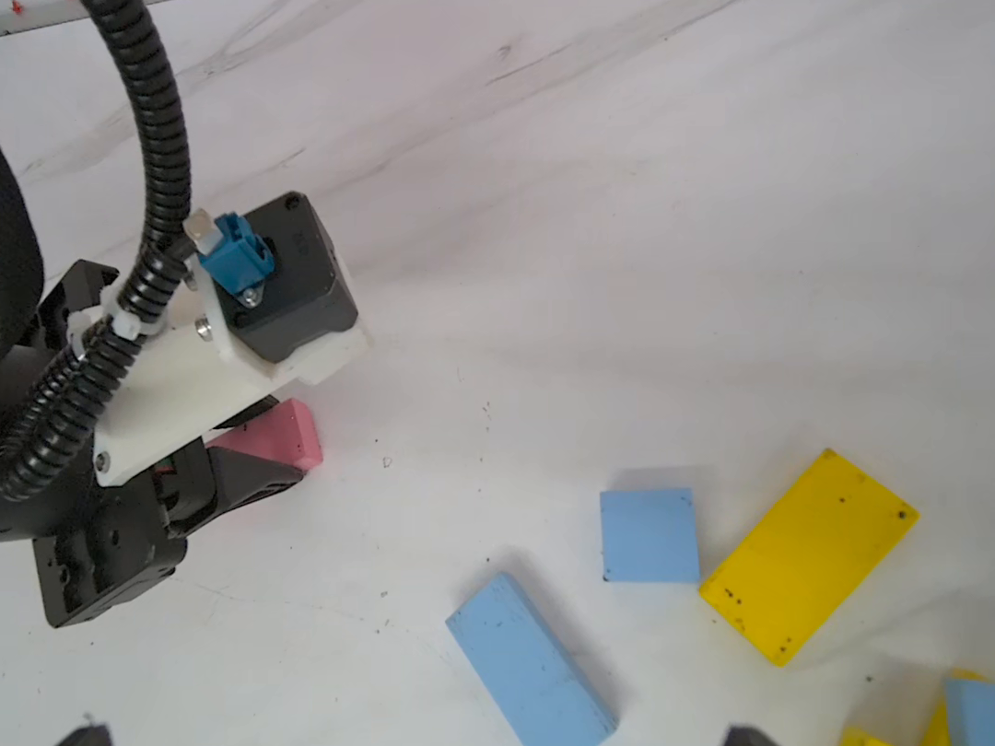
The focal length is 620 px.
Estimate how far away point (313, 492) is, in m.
0.285
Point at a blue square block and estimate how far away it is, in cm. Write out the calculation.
Location: (649, 534)
Edges: (603, 541), (696, 536)
Size in pixels = √((696 − 603)² + (541 − 536)²) = 93 px
Real size ≈ 3.0 cm
Distance from the camera = focal length × real size ÷ size in pixels = 620 × 3.0 ÷ 93 = 20.0 cm
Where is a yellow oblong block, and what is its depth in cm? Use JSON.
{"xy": [808, 555], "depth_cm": 19.3}
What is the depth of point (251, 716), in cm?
26.6
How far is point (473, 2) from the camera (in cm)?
33.0
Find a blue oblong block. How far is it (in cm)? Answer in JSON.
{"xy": [530, 675], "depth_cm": 21.5}
